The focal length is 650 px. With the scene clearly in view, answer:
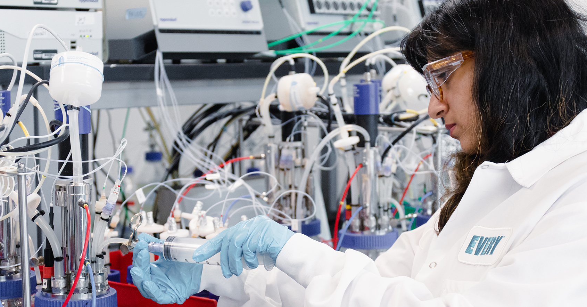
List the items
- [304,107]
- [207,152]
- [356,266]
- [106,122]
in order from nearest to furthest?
[356,266]
[304,107]
[207,152]
[106,122]

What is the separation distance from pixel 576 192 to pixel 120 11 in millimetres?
1531

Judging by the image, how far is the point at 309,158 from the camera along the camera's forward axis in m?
1.86

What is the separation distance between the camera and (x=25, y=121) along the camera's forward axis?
4.94ft

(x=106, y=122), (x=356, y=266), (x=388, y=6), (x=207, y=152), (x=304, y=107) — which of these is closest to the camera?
(x=356, y=266)

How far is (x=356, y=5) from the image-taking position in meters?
2.56

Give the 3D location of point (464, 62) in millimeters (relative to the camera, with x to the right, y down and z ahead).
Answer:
(296, -157, 1127)

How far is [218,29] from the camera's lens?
2.09m

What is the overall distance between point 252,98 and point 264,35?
0.27 meters

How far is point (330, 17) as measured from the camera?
245 cm

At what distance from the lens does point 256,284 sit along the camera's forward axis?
124cm

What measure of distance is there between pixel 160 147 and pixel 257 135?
0.98 metres

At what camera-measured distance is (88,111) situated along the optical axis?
1.11 meters

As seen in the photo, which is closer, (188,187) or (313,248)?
(313,248)

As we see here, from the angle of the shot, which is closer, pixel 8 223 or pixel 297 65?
pixel 8 223

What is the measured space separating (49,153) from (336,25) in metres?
1.56

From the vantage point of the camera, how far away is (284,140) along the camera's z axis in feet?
6.51

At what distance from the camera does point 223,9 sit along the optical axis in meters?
2.12

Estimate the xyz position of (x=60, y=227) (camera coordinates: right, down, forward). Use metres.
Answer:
(-0.38, 0.12, 1.06)

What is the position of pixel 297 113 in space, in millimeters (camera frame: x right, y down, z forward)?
(11, -124, 1992)

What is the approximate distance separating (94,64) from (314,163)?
1.02m

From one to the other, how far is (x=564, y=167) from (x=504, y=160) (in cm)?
11

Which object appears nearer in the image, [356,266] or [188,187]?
[356,266]
